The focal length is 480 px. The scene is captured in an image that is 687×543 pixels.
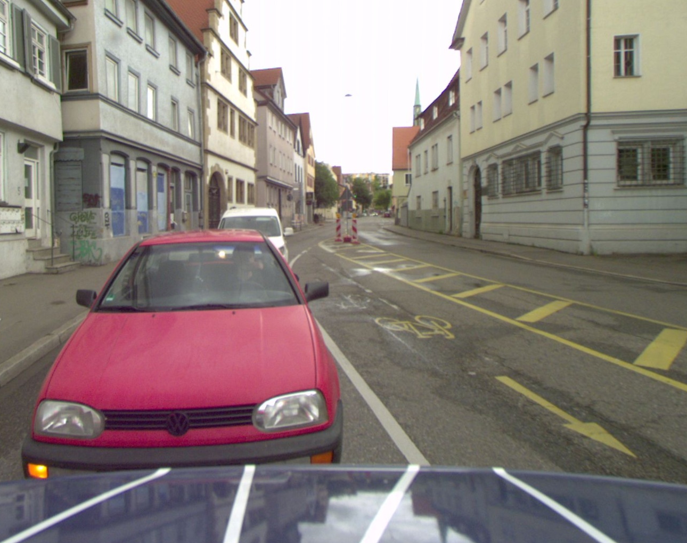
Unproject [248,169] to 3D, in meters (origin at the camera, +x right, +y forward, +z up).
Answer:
(-6.50, 30.84, 6.67)

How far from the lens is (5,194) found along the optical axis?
383 inches

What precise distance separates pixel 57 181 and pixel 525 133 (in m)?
17.5

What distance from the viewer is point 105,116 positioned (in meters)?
12.9

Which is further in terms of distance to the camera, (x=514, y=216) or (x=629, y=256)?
(x=514, y=216)

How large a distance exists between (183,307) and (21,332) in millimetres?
3638

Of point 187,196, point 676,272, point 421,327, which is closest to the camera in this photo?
point 421,327

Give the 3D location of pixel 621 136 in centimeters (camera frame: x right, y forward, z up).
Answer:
(848, 1703, 439)

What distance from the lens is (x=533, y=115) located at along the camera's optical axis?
19.9 metres

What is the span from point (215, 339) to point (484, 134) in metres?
24.2

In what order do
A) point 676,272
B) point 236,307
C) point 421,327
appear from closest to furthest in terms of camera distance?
point 236,307
point 421,327
point 676,272

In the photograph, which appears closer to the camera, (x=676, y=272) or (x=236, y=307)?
(x=236, y=307)

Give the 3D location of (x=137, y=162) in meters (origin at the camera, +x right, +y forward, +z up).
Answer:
(-7.22, 15.51, 3.75)

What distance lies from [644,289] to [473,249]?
952 cm

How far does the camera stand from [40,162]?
38.0 feet

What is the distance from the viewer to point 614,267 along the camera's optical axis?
15.3 meters

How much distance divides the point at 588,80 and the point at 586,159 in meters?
2.48

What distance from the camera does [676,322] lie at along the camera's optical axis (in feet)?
27.3

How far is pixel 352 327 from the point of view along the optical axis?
23.9ft

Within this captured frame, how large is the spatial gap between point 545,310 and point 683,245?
37.1 ft

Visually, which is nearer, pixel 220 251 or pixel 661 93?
pixel 220 251

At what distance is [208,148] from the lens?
23.0 metres

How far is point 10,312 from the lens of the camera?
7.24m
